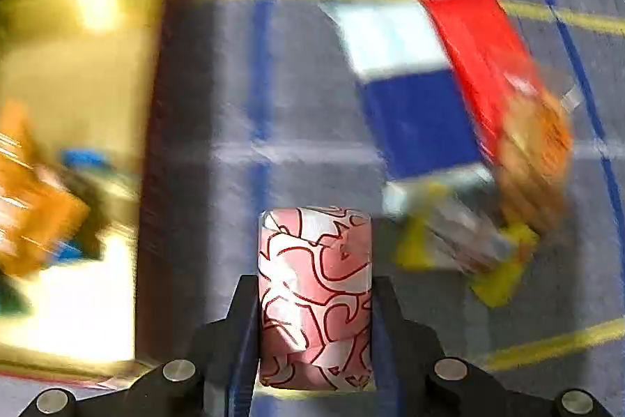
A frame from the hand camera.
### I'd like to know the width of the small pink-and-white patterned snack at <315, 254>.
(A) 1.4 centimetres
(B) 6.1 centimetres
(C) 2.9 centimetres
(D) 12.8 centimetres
(C)

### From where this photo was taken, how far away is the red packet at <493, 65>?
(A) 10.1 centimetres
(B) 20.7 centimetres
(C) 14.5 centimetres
(B)

